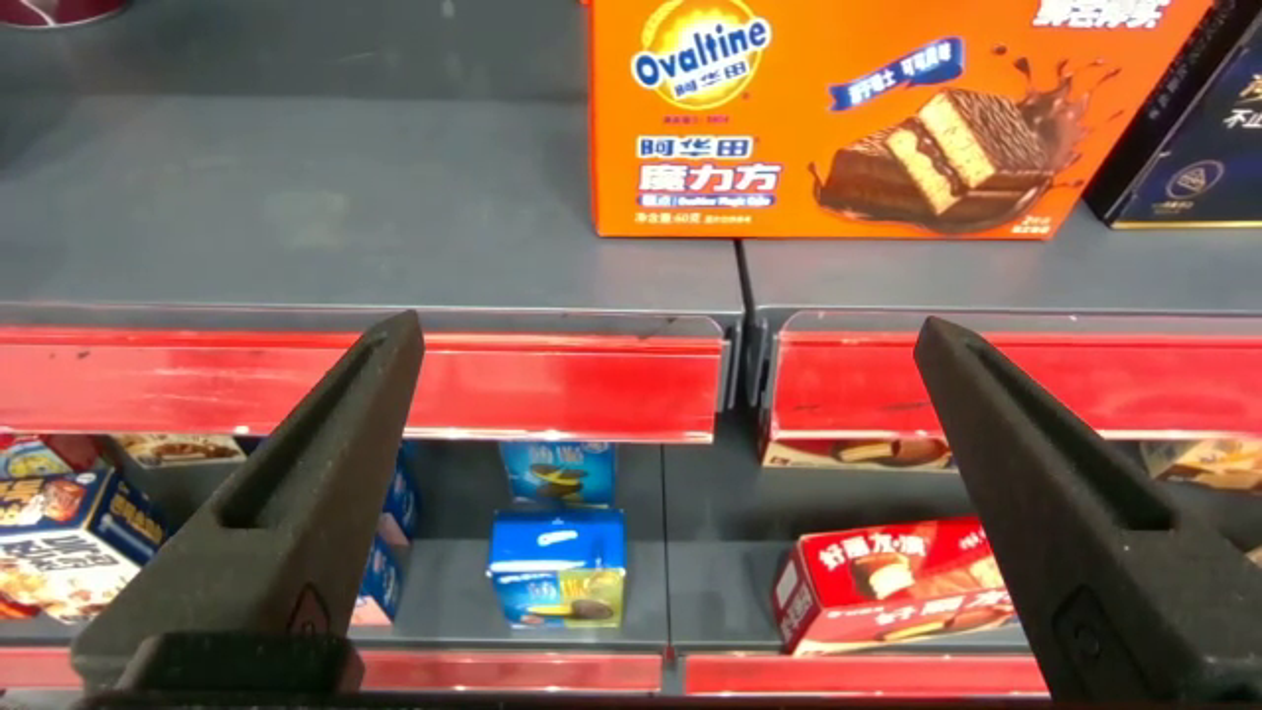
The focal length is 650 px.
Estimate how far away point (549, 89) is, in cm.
31.7
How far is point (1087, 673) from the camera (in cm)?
7.9
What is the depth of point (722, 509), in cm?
62.6
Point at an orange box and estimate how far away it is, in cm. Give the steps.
Location: (803, 117)
Opposite edges: (592, 119), (1128, 119)
Apparent size = 1128 - 592 = 536 px
Real size: about 17.8 cm
Depth = focal length * real size / apparent size = 650 * 17.8 / 536 = 21.6 cm
